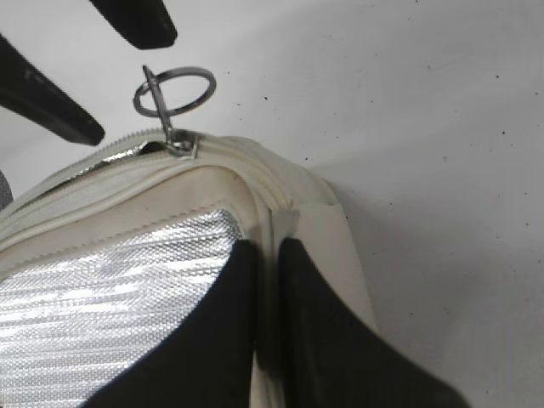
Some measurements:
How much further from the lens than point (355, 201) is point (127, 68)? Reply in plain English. Taking point (355, 201) as the reference, point (127, 68) is farther away by 5.9 centimeters.
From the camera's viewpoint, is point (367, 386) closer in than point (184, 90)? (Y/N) Y
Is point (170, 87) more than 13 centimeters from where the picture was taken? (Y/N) Y
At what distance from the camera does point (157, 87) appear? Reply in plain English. Point (157, 87) is at a depth of 29.1 centimeters.
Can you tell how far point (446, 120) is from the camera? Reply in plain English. The distance from the camera to point (446, 120) is 22.8 centimeters.
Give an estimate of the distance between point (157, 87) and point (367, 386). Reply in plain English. The direct distance between point (157, 87) and point (367, 386) works out to 26.9 centimeters.
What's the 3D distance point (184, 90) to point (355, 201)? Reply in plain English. In the real scene, point (184, 90) and point (355, 201) are separated by 13.8 centimeters, point to point.
